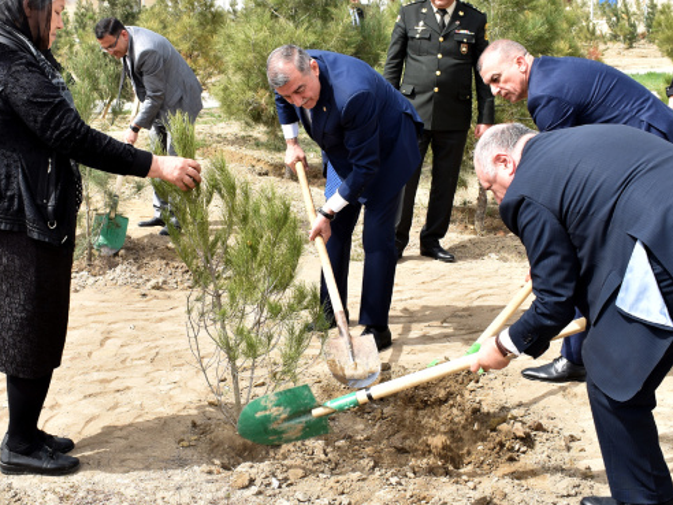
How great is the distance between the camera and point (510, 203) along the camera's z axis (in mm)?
2721

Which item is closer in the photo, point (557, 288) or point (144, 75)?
point (557, 288)

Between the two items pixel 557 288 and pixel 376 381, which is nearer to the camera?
pixel 557 288

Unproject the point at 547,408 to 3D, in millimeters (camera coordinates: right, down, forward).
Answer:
(986, 726, 4094)

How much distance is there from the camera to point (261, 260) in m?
3.48

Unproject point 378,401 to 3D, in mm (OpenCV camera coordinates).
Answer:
(198, 705, 4159)

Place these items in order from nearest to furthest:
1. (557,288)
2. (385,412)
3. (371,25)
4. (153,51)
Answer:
1. (557,288)
2. (385,412)
3. (153,51)
4. (371,25)

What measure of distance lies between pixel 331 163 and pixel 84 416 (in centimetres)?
175

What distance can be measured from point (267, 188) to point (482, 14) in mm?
2798

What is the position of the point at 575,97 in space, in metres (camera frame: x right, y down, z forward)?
(1.03, -0.67, 3.75)

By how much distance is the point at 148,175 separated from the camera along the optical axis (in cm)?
328

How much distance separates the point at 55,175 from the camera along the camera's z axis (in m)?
3.06

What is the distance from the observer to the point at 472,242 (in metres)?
6.93

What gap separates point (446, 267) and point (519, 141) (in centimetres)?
344

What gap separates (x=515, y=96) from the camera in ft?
12.7

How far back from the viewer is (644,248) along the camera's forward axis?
2618mm

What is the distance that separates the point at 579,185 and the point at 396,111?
6.51ft

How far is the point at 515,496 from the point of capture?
331 centimetres

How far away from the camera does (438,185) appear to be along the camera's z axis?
6.27 metres

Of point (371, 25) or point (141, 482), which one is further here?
point (371, 25)

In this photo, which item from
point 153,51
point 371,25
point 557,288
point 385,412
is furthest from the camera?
point 371,25

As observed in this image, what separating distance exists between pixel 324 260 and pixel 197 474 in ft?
4.15

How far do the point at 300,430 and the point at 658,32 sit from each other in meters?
12.8
